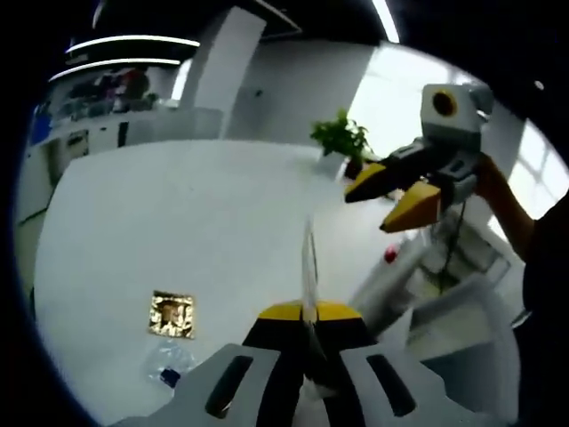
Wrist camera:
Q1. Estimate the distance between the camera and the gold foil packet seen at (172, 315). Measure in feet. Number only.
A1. 0.6

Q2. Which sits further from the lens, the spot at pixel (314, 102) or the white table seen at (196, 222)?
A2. spot at pixel (314, 102)

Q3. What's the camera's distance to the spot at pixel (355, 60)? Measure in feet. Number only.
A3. 5.9

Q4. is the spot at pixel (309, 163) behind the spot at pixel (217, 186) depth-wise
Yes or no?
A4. yes

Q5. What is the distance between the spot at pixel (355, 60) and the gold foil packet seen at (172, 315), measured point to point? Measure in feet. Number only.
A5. 9.6

